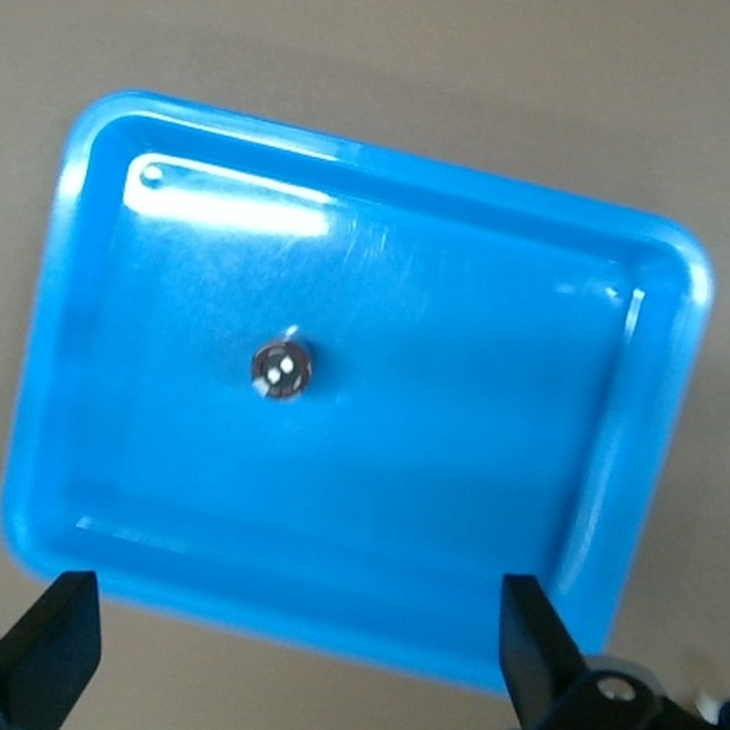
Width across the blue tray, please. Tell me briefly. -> Looks like 331 mm.
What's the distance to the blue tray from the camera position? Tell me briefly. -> 373 mm.
